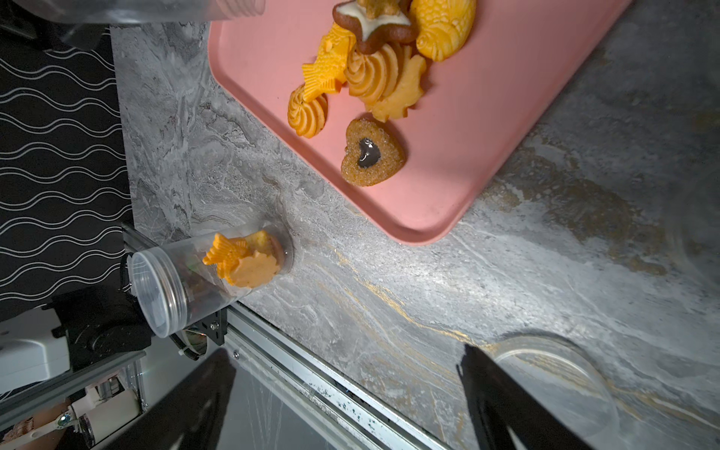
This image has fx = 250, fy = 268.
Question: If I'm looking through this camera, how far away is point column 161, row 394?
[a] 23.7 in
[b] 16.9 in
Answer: a

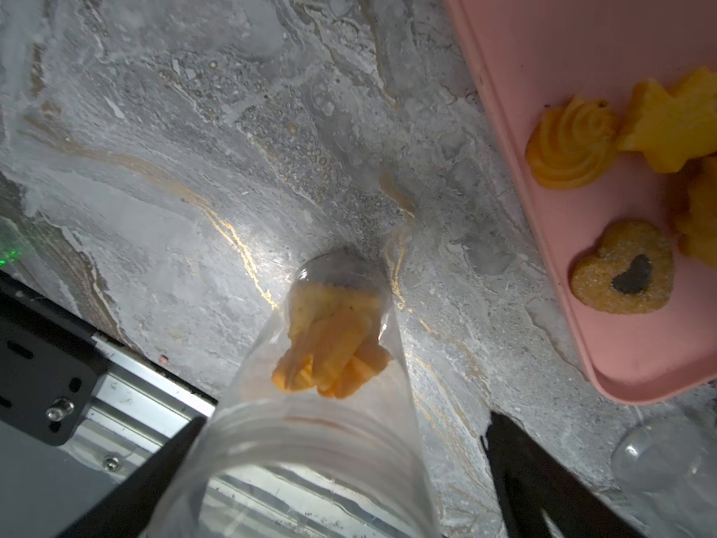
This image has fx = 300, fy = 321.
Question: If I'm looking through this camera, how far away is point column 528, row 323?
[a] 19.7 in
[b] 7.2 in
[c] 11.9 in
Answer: b

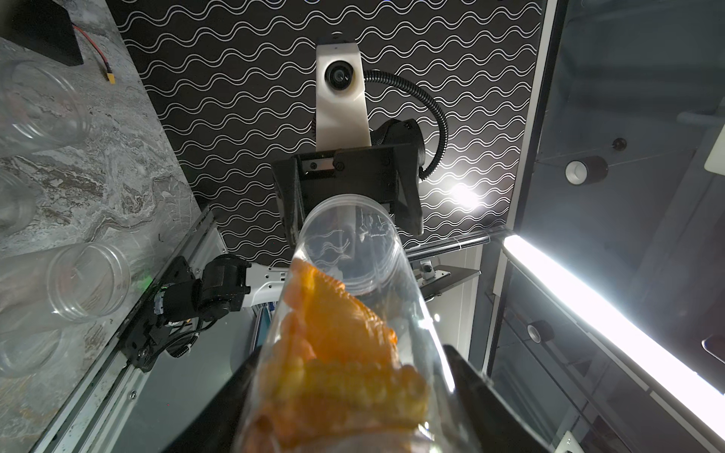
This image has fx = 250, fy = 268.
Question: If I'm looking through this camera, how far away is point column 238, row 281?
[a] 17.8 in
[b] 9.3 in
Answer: a

